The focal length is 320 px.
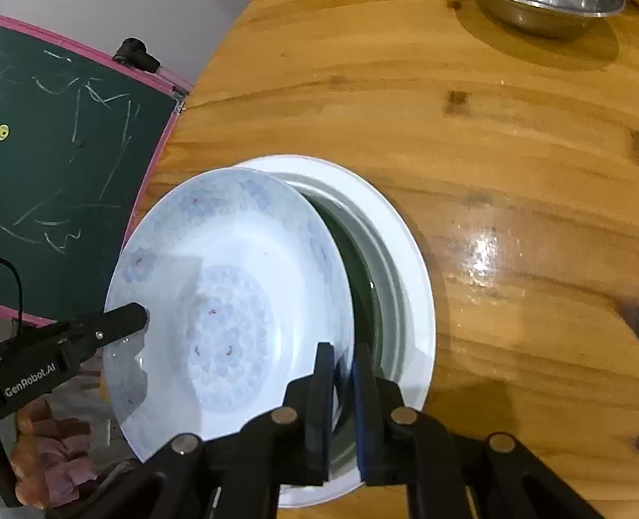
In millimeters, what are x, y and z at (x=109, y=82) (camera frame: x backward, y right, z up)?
(-440, -401, 335)

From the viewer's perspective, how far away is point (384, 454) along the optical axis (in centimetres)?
6.5

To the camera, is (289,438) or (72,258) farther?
(72,258)

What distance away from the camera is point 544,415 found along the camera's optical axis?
4.73 inches

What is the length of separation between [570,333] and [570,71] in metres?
0.188

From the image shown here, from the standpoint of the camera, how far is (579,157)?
0.140 metres

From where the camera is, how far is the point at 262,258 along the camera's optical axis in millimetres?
164

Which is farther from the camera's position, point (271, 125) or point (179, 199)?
point (271, 125)

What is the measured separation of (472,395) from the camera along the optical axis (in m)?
0.140

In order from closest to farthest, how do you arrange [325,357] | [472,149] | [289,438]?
[289,438], [325,357], [472,149]

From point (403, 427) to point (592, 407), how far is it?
0.132 m

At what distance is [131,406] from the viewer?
162mm

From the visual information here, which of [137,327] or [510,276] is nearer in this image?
[510,276]

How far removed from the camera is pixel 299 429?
75mm

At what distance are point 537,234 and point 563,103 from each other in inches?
4.06

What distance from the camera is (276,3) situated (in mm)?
312

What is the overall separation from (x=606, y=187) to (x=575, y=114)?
0.184ft

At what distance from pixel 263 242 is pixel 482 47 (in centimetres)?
21.7

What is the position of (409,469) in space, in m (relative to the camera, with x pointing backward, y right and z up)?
(-0.061, 0.020, -0.049)

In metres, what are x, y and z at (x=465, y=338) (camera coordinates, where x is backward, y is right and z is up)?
(-0.149, 0.075, -0.041)

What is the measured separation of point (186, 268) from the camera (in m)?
0.186

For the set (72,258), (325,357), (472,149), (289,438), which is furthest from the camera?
(72,258)

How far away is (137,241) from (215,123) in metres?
0.152
